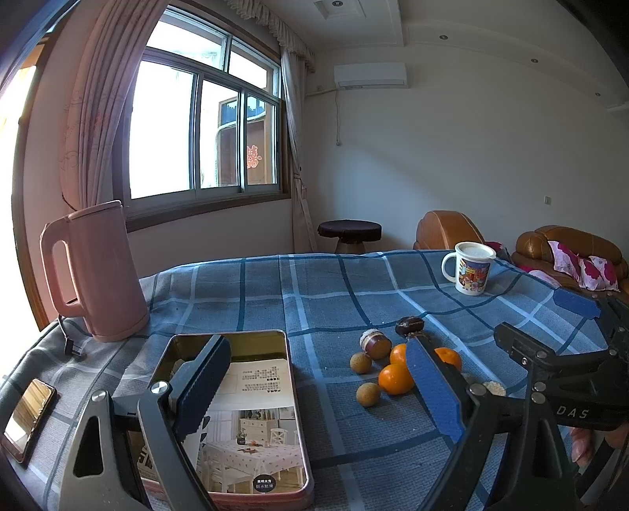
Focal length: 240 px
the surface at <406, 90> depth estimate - 1.95m
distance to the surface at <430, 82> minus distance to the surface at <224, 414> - 1.60m
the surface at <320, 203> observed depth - 2.74m
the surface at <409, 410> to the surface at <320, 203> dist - 2.70m
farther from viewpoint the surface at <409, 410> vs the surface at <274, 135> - the surface at <274, 135>
